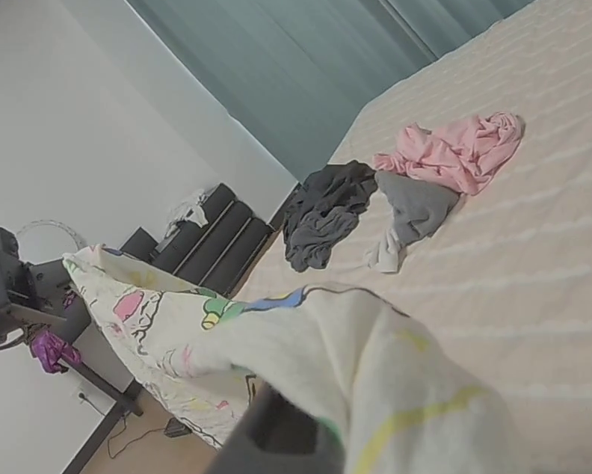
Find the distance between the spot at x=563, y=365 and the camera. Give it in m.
0.376 m
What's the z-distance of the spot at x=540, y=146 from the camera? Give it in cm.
61.6 cm
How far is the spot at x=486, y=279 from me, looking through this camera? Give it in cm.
55.0 cm
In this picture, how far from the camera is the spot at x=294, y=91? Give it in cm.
242.7 cm
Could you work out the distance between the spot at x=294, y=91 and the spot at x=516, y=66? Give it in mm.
1764 mm
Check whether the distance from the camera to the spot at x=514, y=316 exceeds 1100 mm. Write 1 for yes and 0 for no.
0
